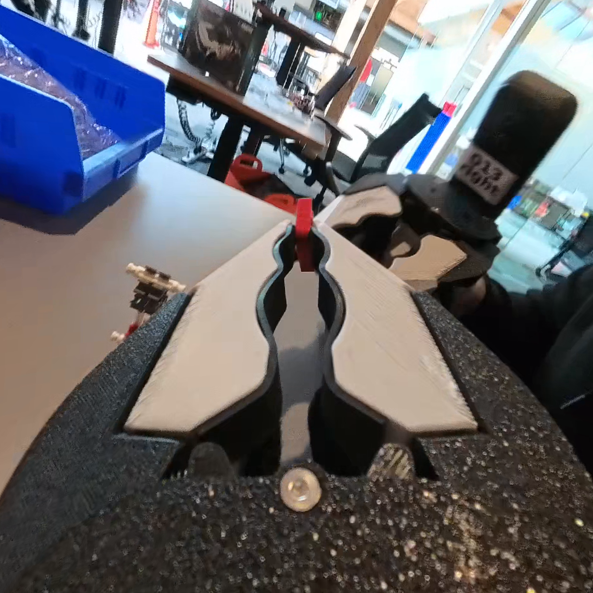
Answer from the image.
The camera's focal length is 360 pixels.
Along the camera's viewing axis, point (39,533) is 5.5 centimetres out.
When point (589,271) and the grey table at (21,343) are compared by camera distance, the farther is point (589,271).
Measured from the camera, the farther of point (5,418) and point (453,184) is point (453,184).
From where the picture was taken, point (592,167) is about 289.2 centimetres away.
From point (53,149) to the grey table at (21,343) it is 15.0 centimetres.
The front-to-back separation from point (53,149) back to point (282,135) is 115.4 centimetres.
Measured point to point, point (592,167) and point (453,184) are 375.9 centimetres apart.
